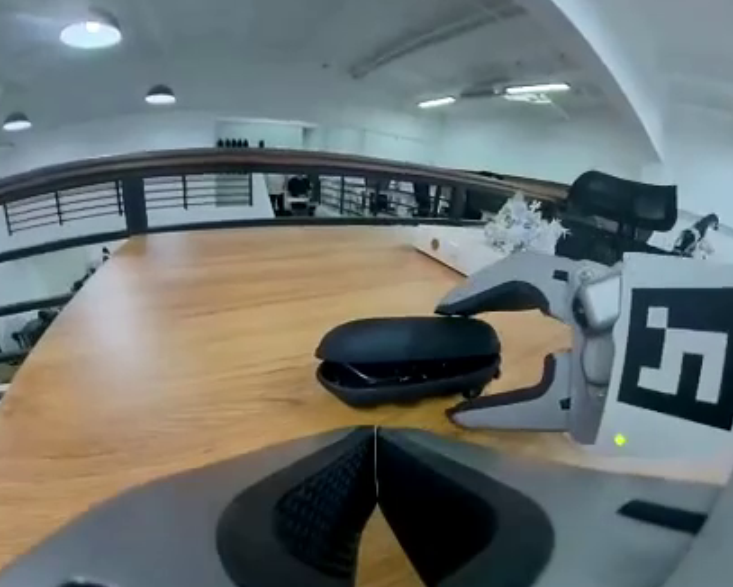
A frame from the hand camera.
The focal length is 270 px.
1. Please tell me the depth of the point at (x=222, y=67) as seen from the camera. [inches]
144.9 inches
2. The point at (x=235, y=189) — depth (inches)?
209.3 inches
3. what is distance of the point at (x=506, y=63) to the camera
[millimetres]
3185 millimetres
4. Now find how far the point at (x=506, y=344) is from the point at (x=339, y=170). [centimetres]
81.3 centimetres
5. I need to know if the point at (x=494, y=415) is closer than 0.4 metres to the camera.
Yes
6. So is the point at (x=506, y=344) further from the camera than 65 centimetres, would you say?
No
